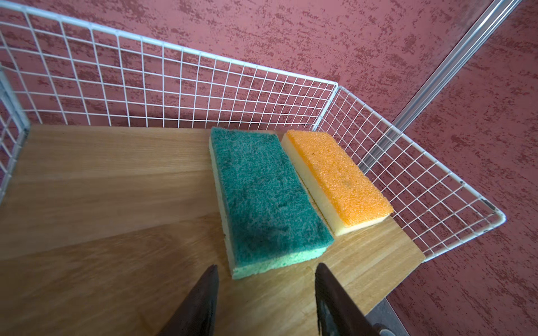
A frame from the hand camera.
**Question:** Determine whether a 2 cm forward translation of the gripper moves the fingertips beyond the point level with the dark green sponge seen at (262, 197).
**Answer:** No

**Question:** In camera-relative terms, what left/right, up/down and forward/back movement carries the dark green sponge seen at (262, 197) to the position of the orange sponge seen at (338, 177)? I need it in centimeters. Use signs: + is left and up and forward.
**Answer:** [-7.4, +1.1, +5.4]

